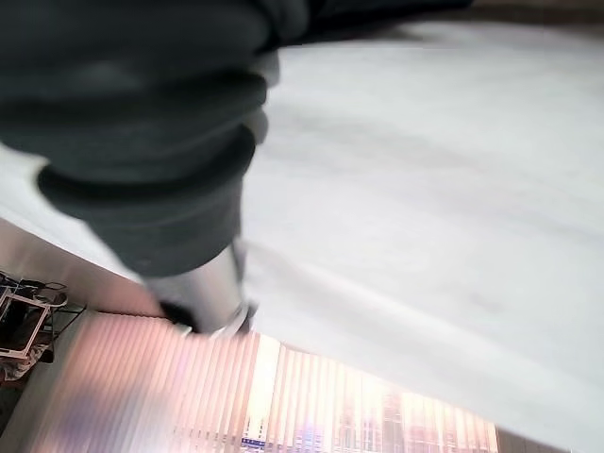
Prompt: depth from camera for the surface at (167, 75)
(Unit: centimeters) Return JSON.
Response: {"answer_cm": 10.9}

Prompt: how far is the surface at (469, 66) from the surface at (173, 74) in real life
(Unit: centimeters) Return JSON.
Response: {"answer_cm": 11.4}

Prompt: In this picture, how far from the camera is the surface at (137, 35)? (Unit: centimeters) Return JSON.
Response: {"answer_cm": 10.3}

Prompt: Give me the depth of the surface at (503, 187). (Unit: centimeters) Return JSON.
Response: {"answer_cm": 13.6}

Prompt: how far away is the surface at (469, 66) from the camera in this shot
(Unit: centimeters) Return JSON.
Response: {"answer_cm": 11.8}

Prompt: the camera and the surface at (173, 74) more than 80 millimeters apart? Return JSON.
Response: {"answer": true}

